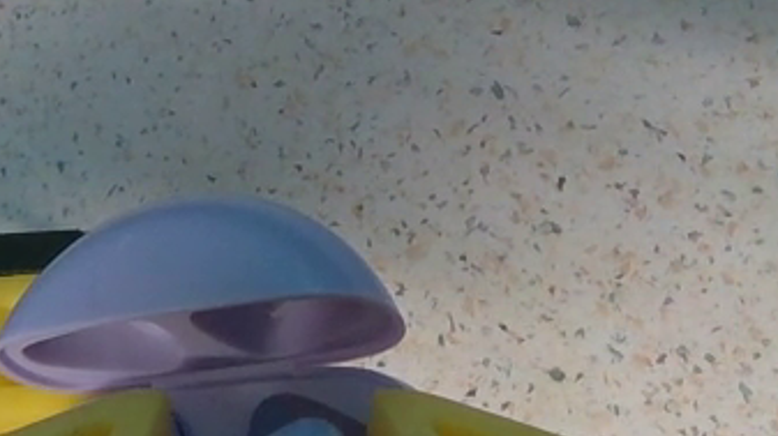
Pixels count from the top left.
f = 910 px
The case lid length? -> About 4.1 cm, I think.
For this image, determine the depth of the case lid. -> Estimated at 9.3 cm.
